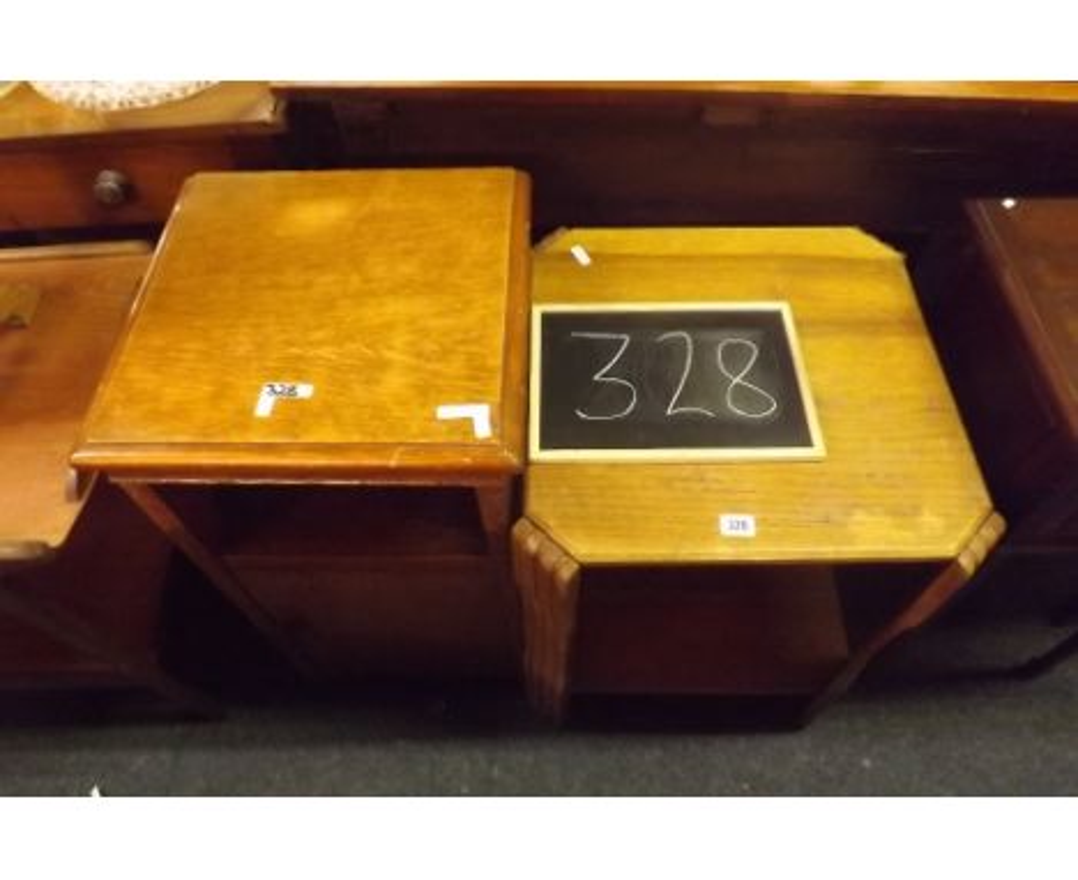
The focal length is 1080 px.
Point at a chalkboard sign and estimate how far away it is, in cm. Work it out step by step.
Position in the image: (669, 383)
Endpoints: (533, 376), (807, 388)
Span in the image = √((807 − 533)² + (388 − 376)²) = 274 px
Actual span ≈ 33.4 cm
Depth = focal length × actual span / span in the image = 1080 × 33.4 / 274 = 131.6 cm
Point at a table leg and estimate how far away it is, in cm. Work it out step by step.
Position in the image: (547, 616)
Endpoints: (540, 530), (556, 719)
Span in the image = √((556 − 540)² + (719 − 530)²) = 190 px
Actual span ≈ 22.6 cm
Depth = focal length × actual span / span in the image = 1080 × 22.6 / 190 = 128.5 cm
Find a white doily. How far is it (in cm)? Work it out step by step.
Position in the image: (118, 93)
Endpoints: (38, 90), (215, 84)
Span in the image = √((215 − 38)² + (90 − 84)²) = 177 px
Actual span ≈ 23.3 cm
Depth = focal length × actual span / span in the image = 1080 × 23.3 / 177 = 142.2 cm
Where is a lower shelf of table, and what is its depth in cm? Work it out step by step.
Position in the image: (708, 632)
Endpoints: (577, 634), (844, 627)
Span in the image = √((844 − 577)² + (634 − 627)²) = 267 px
Actual span ≈ 40.6 cm
Depth = focal length × actual span / span in the image = 1080 × 40.6 / 267 = 164.2 cm
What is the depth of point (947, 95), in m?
1.439
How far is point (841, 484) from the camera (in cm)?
123.3
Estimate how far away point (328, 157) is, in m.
1.644
